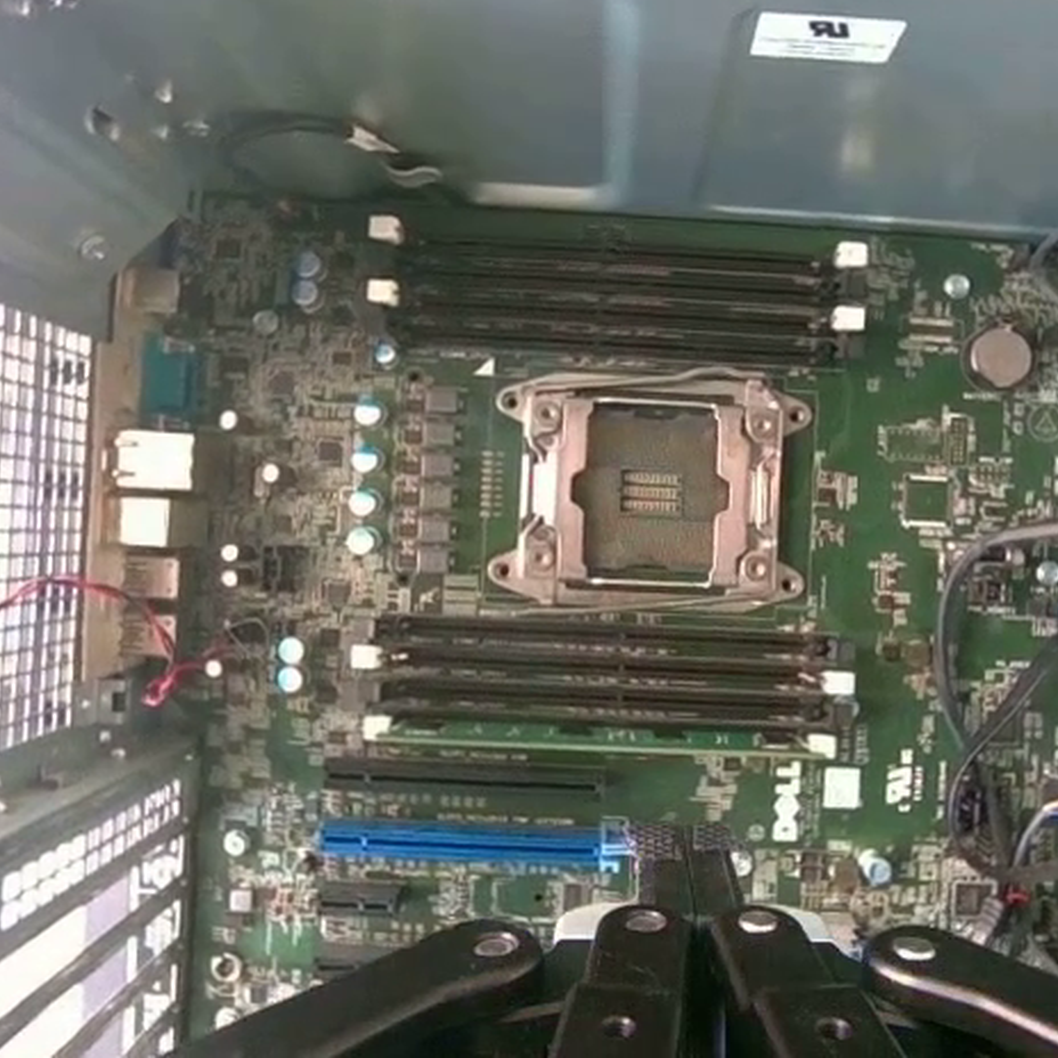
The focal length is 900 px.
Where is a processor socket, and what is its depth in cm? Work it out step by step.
Pixel: (650, 475)
Opposite edges: (523, 487), (778, 487)
Size in the image = 778 - 523 = 255 px
True size ≈ 8.3 cm
Distance = focal length × true size / size in the image = 900 × 8.3 / 255 = 29.3 cm
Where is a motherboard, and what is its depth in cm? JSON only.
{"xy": [596, 505], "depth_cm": 29.5}
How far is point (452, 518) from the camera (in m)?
0.30
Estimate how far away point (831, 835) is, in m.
0.30
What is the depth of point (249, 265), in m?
0.30
